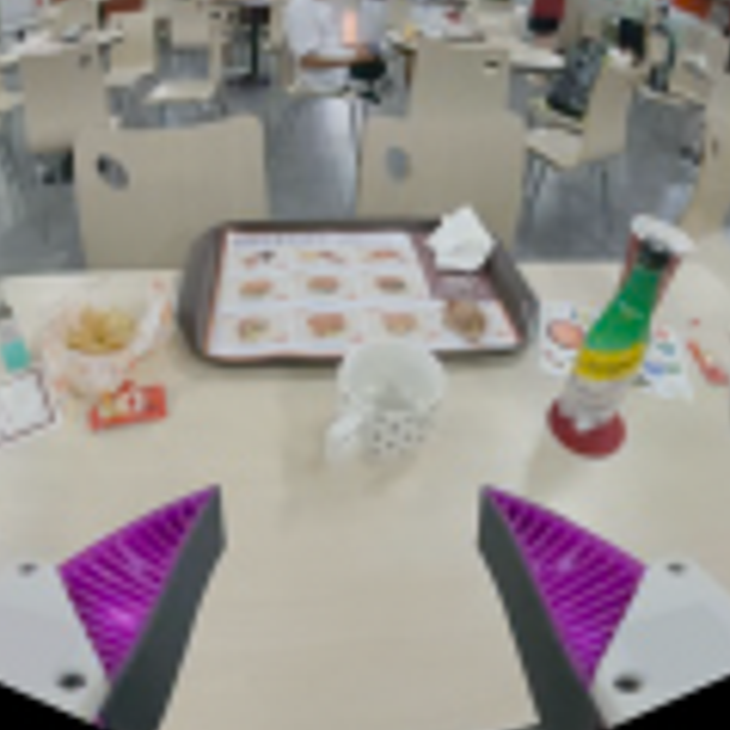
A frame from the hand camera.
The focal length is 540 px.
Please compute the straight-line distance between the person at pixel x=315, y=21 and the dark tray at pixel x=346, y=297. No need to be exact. 7 feet
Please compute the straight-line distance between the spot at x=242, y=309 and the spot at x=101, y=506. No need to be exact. 1 foot
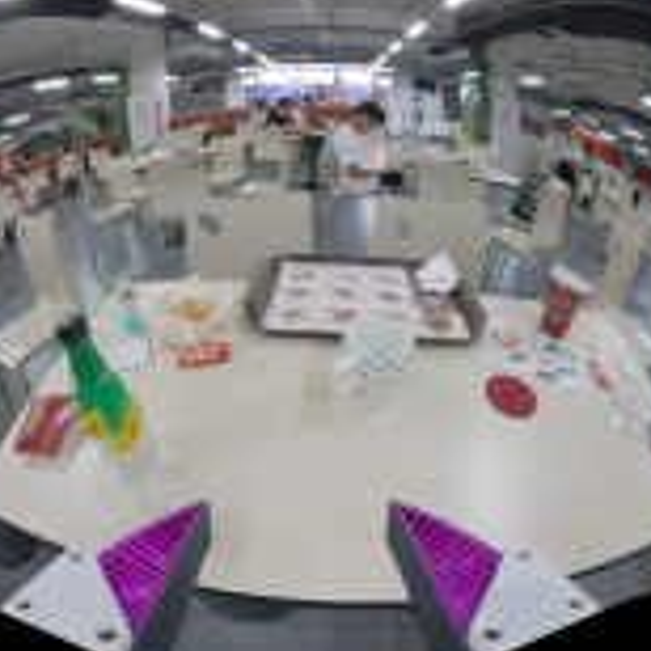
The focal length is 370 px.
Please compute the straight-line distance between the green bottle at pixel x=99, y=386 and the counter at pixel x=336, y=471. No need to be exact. 1 foot
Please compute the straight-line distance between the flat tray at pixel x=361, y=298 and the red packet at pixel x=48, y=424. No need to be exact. 2 feet
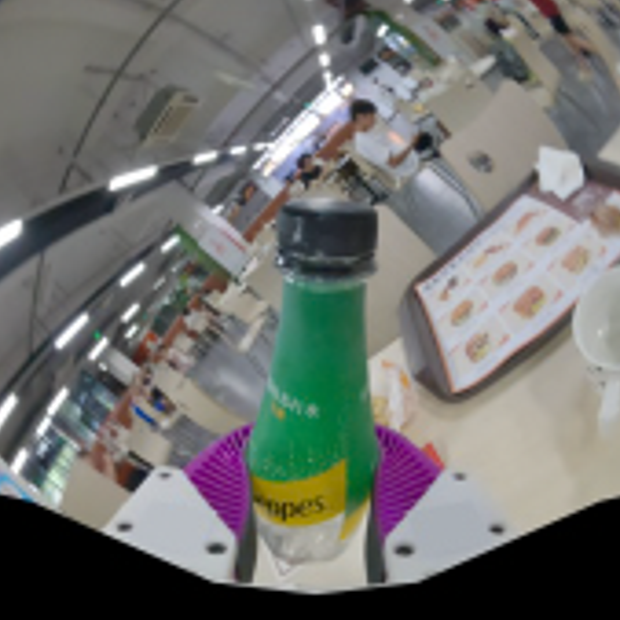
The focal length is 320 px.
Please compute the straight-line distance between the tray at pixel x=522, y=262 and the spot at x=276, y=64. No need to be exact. 24 feet
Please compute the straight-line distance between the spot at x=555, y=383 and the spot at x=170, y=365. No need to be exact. 17 feet
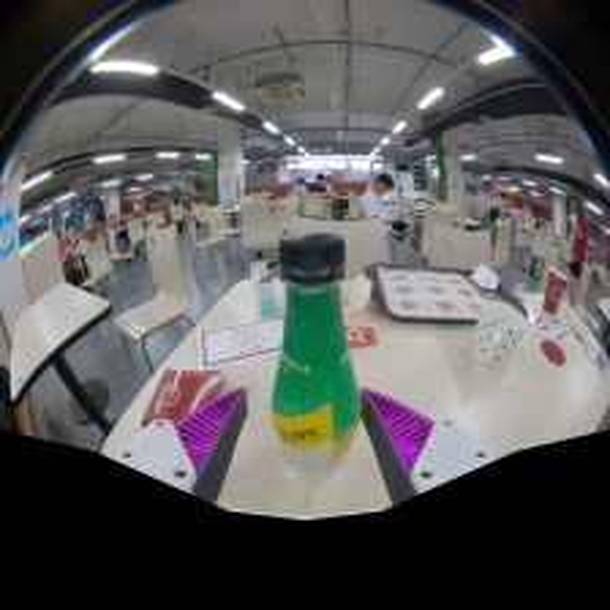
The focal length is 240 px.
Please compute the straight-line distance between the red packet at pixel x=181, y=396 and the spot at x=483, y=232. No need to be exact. 4 feet
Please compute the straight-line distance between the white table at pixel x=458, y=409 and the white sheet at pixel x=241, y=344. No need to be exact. 1 foot
